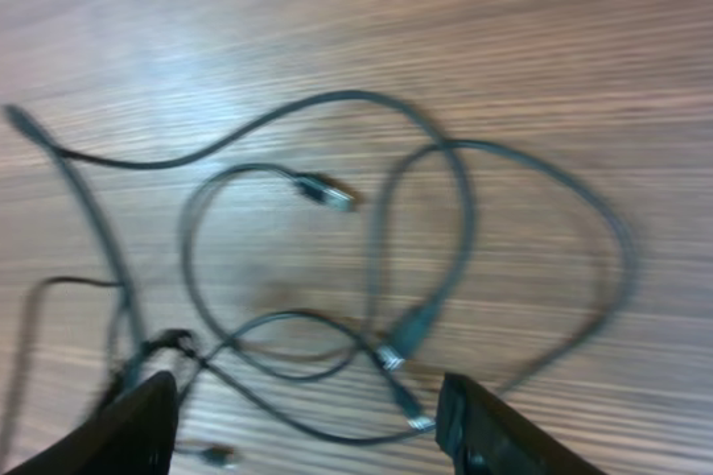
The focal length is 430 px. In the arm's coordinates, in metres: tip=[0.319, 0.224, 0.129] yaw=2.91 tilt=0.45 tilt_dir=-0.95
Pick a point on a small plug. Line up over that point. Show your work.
Small plug: at (320, 189)
Where the gripper would land: (406, 268)
Offset right in the picture ≈ -0.047 m
Offset up in the picture ≈ 0.041 m
Picture right, in the arm's axes = (cos(yaw), sin(yaw)) = (cos(2.91), sin(2.91)) = (-0.973, 0.230)
Picture up, in the arm's axes = (-sin(yaw), cos(yaw)) = (-0.230, -0.973)
Move = offset right × picture right + offset up × picture up = -0.047 × (-0.973, 0.230) + 0.041 × (-0.230, -0.973) = (0.036, -0.051) m
Goal = tip + move = (0.319, 0.224) + (0.036, -0.051) = (0.355, 0.173) m
Length of the move = √(0.036² + (-0.051)²) = 0.062 m
Lined up before the move (within 0.02 m)? 0.062 ≥ 0.02, so no
